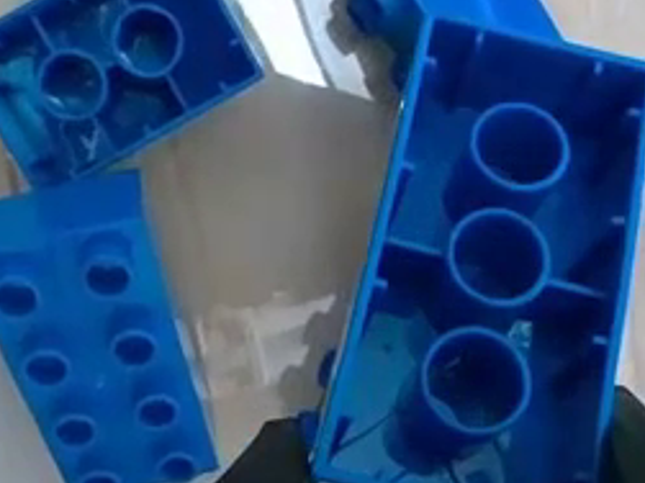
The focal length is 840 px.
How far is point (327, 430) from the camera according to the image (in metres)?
0.090

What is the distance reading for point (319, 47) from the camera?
184 millimetres

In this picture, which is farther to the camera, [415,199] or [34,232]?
[34,232]

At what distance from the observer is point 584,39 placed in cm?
19.3

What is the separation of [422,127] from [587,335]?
0.034 meters

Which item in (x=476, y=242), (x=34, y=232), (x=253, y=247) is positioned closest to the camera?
(x=476, y=242)

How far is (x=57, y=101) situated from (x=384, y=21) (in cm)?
6.2

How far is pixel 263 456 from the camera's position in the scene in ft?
0.291

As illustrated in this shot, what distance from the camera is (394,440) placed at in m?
0.093

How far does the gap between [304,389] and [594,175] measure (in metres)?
0.105

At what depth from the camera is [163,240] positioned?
7.28 inches

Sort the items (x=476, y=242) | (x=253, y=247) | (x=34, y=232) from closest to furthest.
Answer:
1. (x=476, y=242)
2. (x=34, y=232)
3. (x=253, y=247)

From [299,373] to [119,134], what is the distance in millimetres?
71

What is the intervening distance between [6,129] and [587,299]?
0.107 meters

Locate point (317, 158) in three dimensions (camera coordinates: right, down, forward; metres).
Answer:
(-0.001, -0.018, 0.188)

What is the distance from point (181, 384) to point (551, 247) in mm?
77

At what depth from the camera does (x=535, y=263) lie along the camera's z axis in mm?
95

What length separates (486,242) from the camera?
0.323ft

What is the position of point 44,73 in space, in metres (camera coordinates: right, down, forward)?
(-0.050, -0.030, 0.151)

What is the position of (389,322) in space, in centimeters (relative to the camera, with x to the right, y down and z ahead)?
(0.8, 1.0, 10.0)

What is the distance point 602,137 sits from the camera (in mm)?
108

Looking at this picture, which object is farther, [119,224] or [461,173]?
[119,224]

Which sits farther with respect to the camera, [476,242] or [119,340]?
[119,340]
